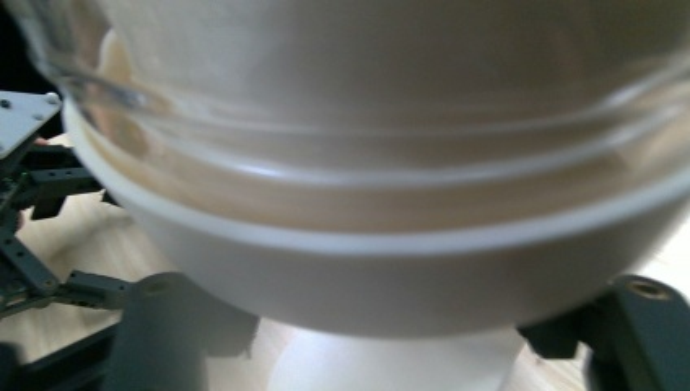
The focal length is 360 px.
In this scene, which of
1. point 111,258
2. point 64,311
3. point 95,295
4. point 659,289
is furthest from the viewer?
point 111,258

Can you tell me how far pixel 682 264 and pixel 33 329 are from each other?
16.92 inches

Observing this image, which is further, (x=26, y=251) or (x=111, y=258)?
(x=111, y=258)

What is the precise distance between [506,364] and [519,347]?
0.01 metres

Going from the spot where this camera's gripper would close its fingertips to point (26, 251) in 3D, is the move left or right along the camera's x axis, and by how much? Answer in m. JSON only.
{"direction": "left", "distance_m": 0.191}

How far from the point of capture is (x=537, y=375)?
191 mm

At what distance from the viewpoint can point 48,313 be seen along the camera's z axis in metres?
0.24

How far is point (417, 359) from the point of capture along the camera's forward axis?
194mm

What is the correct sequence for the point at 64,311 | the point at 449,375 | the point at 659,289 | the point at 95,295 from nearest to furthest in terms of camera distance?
the point at 659,289
the point at 449,375
the point at 95,295
the point at 64,311

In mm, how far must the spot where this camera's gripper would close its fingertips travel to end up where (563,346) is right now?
59

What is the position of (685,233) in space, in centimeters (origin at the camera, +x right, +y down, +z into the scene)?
(24.2, 2.7, 25.0)

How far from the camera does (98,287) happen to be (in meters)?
0.21

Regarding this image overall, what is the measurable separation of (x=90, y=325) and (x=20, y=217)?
0.08m

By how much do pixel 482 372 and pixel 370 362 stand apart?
0.06 metres

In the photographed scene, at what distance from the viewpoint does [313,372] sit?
191mm

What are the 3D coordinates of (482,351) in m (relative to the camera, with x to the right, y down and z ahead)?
(0.076, 0.086, 0.194)

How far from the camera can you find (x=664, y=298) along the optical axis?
0.06 meters

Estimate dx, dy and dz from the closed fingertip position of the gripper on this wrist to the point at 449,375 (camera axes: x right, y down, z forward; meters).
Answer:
(0.047, 0.089, 0.074)

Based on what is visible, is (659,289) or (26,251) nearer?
(659,289)

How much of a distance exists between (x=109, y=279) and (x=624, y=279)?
25.5 cm

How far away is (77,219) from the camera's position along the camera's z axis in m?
0.30

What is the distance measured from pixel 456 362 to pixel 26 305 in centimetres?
23.6

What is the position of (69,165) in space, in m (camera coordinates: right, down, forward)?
(-0.203, -0.022, 0.259)

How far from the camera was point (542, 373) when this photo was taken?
19.1 centimetres

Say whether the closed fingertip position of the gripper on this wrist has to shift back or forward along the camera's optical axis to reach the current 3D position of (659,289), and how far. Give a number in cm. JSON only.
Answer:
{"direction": "back", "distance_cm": 4.8}

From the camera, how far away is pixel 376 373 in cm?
18.9

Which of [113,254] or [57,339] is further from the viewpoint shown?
[113,254]
